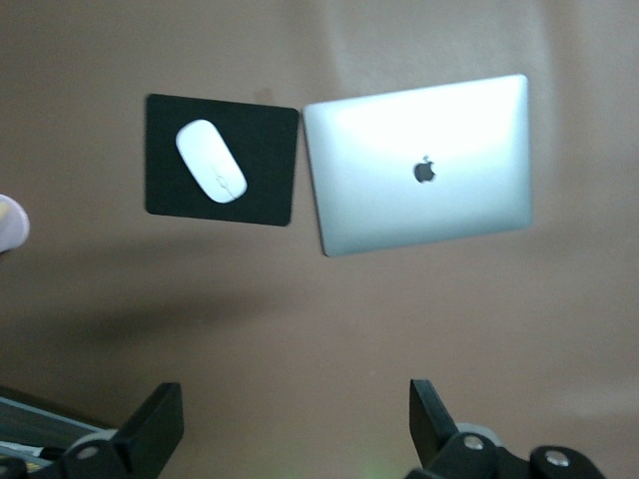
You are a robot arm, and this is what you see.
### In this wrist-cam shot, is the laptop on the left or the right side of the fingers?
Right

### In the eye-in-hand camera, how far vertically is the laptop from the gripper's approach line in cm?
Up by 13.8 centimetres

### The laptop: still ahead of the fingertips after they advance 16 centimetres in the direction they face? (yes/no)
Yes

